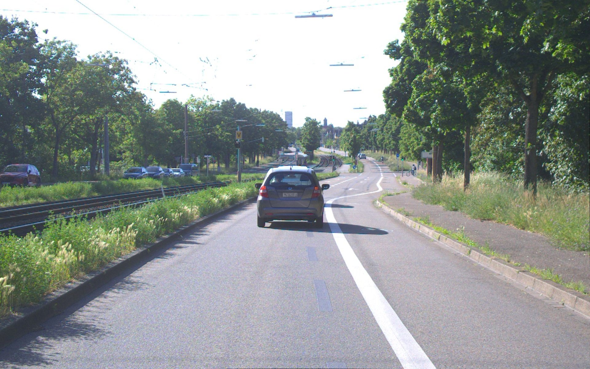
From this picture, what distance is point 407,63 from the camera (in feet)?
172

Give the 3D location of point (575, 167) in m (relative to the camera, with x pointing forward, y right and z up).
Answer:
(41.96, 11.25, 0.53)

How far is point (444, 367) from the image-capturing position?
811 centimetres

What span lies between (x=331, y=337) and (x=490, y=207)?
65.7ft

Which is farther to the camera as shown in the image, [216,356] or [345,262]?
[345,262]

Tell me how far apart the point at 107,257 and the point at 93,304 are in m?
2.43

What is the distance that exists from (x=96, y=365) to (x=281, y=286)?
5585 mm

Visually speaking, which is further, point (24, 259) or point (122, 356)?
point (24, 259)

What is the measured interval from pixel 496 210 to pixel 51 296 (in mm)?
19542

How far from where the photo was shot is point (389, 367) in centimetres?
808

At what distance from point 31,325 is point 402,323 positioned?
11.7 ft

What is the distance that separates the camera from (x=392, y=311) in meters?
11.2

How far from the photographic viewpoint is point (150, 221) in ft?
61.8

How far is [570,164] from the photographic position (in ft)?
140

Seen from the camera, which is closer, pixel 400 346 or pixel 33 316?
pixel 400 346

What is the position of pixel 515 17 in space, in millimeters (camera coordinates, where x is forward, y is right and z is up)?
(15507, 3271, 2392)

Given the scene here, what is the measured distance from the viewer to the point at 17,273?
33.4 feet

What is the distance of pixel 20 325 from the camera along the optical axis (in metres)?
9.17

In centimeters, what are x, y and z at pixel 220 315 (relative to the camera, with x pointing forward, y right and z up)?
(1071, -74, -136)

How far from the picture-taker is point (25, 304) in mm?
10096

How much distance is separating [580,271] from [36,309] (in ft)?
25.7

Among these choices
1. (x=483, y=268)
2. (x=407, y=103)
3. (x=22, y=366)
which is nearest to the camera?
(x=22, y=366)

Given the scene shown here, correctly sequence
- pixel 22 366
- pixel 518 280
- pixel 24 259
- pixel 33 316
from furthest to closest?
pixel 518 280 → pixel 24 259 → pixel 33 316 → pixel 22 366
